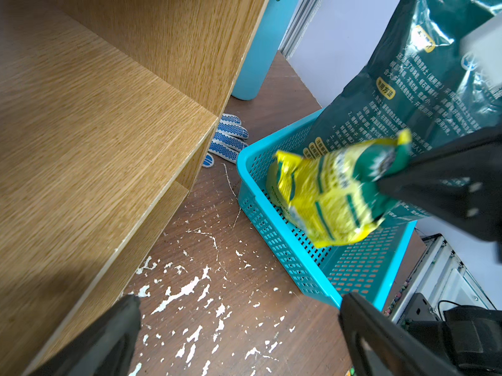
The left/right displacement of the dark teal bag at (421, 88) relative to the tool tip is 7.8 inches to the right.
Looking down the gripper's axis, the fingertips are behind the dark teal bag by 7.2 inches.
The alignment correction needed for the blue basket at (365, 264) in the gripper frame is 8.2 inches to the right and 6.8 inches down.
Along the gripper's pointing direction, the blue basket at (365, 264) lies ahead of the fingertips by 7.4 inches.
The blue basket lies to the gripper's right.
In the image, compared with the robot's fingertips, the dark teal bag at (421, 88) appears higher.
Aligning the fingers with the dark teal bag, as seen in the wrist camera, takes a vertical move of 2.9 inches up.
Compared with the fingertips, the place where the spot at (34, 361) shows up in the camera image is lower.
